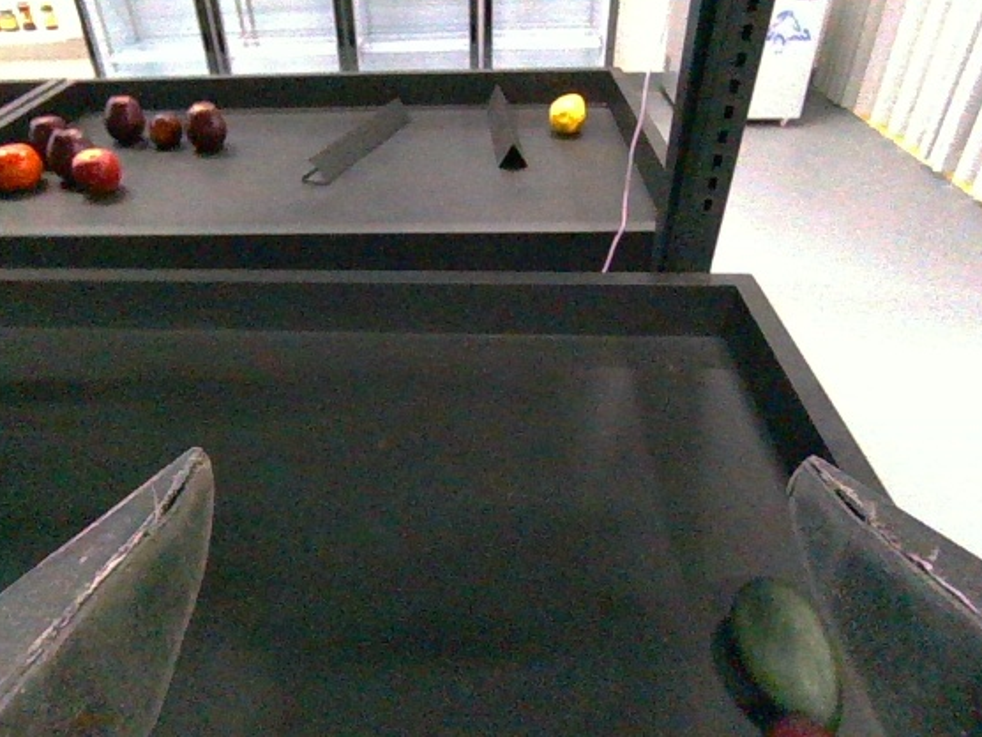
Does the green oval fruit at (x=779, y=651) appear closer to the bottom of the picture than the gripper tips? yes
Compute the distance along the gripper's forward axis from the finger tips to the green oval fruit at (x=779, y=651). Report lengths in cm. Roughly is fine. ~20 cm
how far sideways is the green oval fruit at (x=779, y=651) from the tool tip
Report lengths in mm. right by 202 mm
